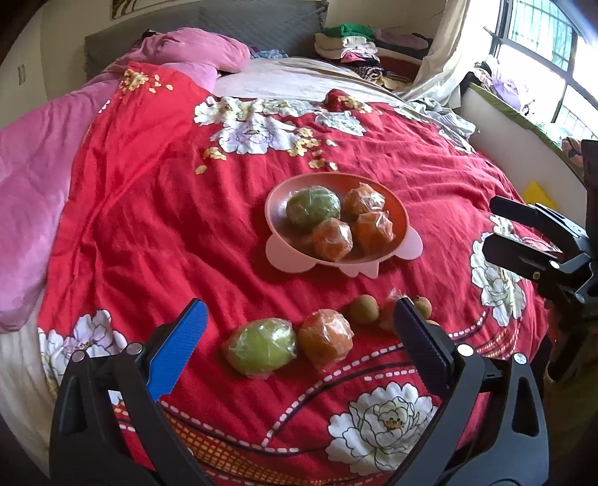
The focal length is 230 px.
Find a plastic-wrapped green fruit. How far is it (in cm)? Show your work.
Location: (312, 205)
Endpoints: (288, 217), (337, 197)
Size in pixels = √((337 − 288)² + (217 − 197)²) = 53 px
Actual size ≈ 5.4 cm
Depth = focal length × actual size ÷ size in pixels = 230 × 5.4 ÷ 53 = 23.4 cm
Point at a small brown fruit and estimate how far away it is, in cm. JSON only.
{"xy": [364, 311], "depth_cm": 17.9}
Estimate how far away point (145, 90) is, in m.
0.266
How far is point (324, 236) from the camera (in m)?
0.202
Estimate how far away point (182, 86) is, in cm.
34.8
